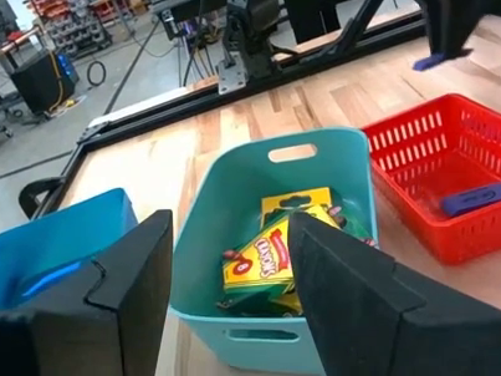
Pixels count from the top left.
**Question:** From the tips of the fingers, how far is it to the red tray seen at (448, 147)? Roughly is fine.
**Answer:** I estimate 36 cm.

